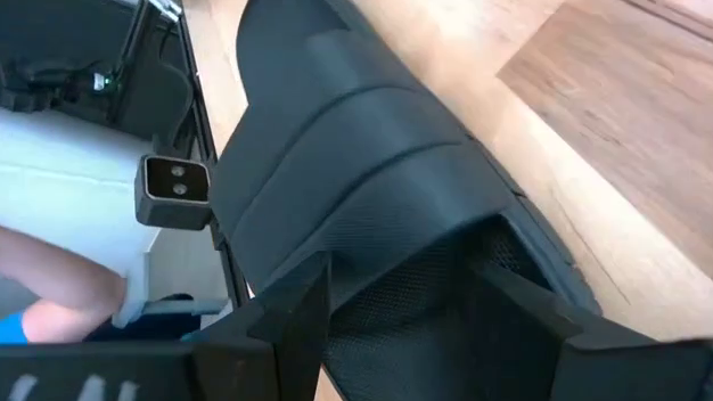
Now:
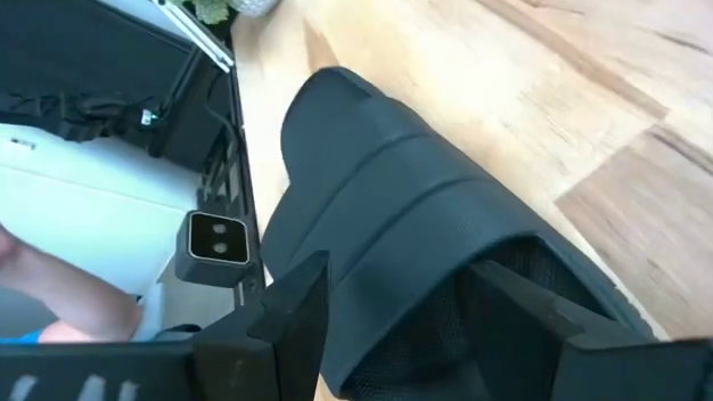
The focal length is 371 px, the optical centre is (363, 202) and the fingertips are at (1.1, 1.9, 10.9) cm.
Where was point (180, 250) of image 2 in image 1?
[138, 194]
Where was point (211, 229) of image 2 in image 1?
[169, 172]
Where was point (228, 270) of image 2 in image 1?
[192, 212]
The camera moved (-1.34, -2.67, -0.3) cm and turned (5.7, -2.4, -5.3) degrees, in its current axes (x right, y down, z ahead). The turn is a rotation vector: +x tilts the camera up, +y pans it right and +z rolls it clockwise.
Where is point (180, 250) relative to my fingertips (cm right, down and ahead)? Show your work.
Match in image 1: (138, 194)
Lens distortion: small
Without the rotation = (138, 194) rotated by (-5.7, 2.4, 5.3) degrees = (159, 211)
Parallax in y = 211 - 250 = -39 px
Pixels from centre = 211 - 202 = 9 px
Depth = (focal length * move down - pixels from centre * move ahead) / parallax = (371 * (-2.67) - 9 * (-0.3)) / (-39) = (-990.57 - (-2.7)) / (-39) = -987.87 / (-39) = 25.3 cm
Right of the camera = (x - centre x) * depth / focal length = (180 - 363) * 25.3 / 371 = -12.5 cm
Down from the camera = (y - centre y) * depth / focal length = (250 - 202) * 25.3 / 371 = 3.3 cm
From the fingertips = (right, down, depth) - fingertips = (-12.5, 3.3, 25.3) - (1.1, 1.9, 10.9) = (-13.6, 1.4, 14.4) cm
Between the fingers? no
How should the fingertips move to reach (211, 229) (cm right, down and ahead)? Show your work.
Match in image 1: (169, 172)
Lens distortion: small
Without the rotation = (169, 172) rotated by (-5.7, 2.4, 5.3) degrees = (191, 193)
Parallax in y = 193 - 229 = -36 px
Pixels from centre = 193 - 202 = -9 px
Depth = (focal length * move down - pixels from centre * move ahead) / parallax = (371 * (-2.67) - (-9) * (-0.3)) / (-36) = (-990.57 - 2.7) / (-36) = -993.27 / (-36) = 27.6 cm
Right of the camera = (x - centre x) * depth / focal length = (211 - 363) * 27.6 / 371 = -11.3 cm
Down from the camera = (y - centre y) * depth / focal length = (229 - 202) * 27.6 / 371 = 2.0 cm
From the fingertips = (right, down, depth) - fingertips = (-11.3, 2.0, 27.6) - (1.1, 1.9, 10.9) = (-12.4, 0.1, 16.7) cm
Between the fingers? no
